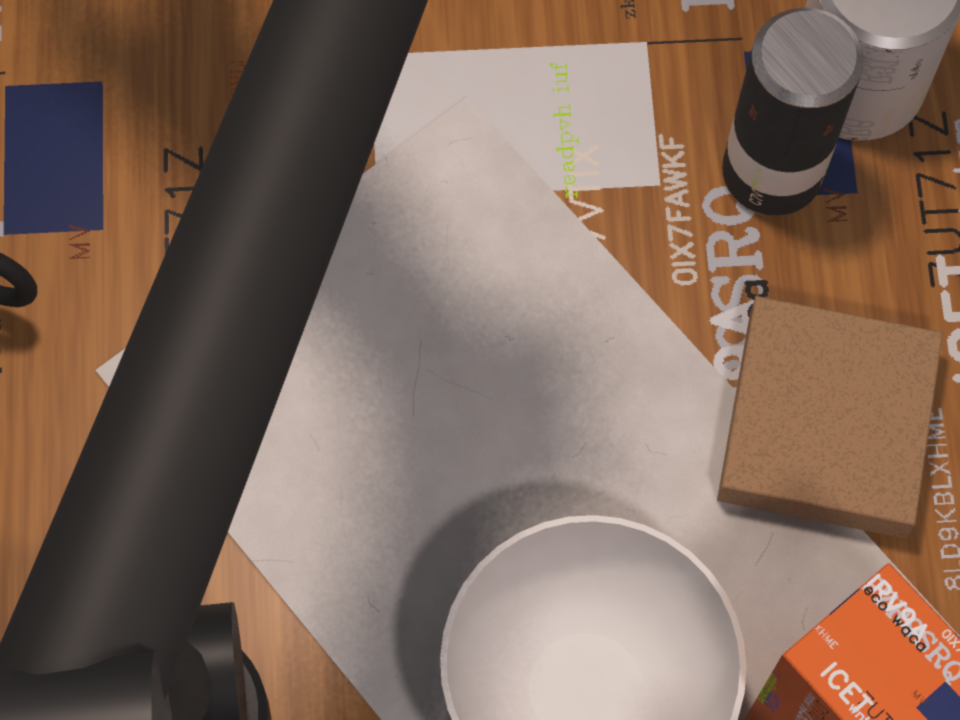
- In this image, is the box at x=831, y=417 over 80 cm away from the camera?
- yep
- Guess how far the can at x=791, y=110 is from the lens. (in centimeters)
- The z-distance from the camera to the can at x=791, y=110 is 110.9 cm.
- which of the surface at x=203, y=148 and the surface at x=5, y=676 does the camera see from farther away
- Comparing the surface at x=5, y=676 and the surface at x=203, y=148, the more distant object is the surface at x=203, y=148.
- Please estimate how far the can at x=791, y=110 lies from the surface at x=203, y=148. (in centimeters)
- Straight-line distance, the can at x=791, y=110 to the surface at x=203, y=148: 31.8 cm.
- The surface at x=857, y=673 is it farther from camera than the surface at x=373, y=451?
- nope
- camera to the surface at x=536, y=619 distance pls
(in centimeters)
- Measured from the camera, the surface at x=536, y=619 is 113.8 cm away.
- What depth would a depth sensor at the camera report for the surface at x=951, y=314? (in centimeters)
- Relative to the camera, the surface at x=951, y=314 sits at a depth of 120.8 cm.
